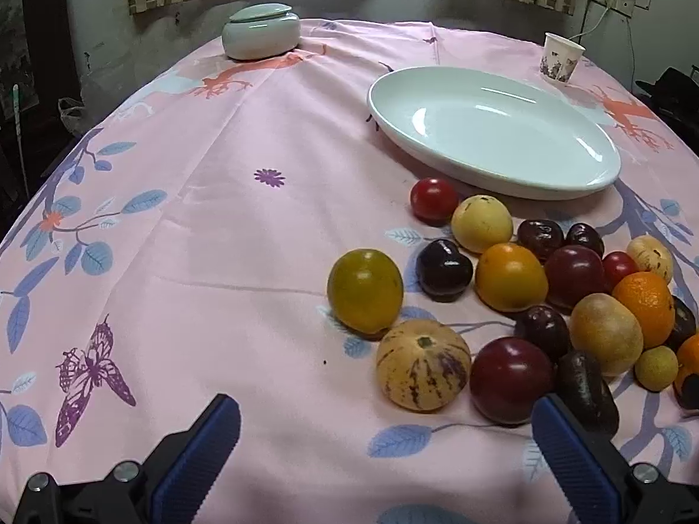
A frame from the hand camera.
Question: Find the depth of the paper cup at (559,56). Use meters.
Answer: 0.450 m

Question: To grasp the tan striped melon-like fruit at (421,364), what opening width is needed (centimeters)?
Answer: 4.0 cm

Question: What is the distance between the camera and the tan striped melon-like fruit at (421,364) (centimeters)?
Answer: 14.5 cm

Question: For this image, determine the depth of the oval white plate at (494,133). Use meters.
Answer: 0.330 m

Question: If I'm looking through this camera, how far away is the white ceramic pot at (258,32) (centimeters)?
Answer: 44.3 cm

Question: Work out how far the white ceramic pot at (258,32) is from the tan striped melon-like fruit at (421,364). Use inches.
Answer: 22.8 in

